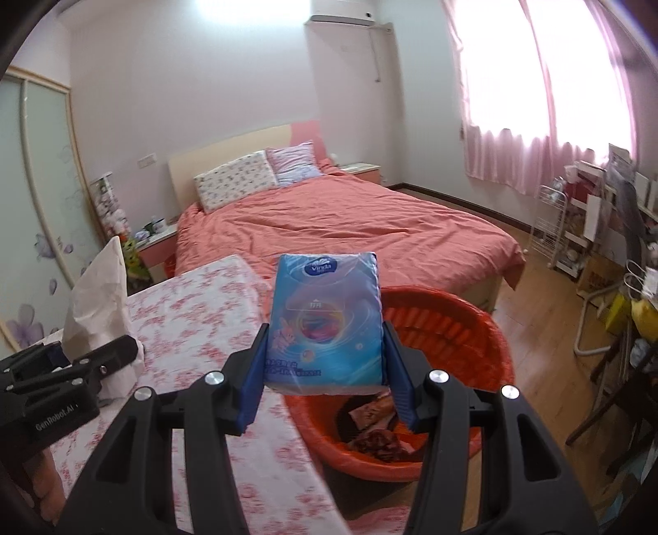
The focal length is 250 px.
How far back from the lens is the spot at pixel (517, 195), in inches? 70.2in
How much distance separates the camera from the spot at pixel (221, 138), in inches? 77.9in
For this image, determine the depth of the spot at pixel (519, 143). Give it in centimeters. 149.1cm
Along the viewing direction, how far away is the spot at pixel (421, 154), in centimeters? 264.4cm
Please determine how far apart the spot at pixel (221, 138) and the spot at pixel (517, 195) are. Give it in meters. 2.804m
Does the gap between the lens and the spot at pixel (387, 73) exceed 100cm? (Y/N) Y
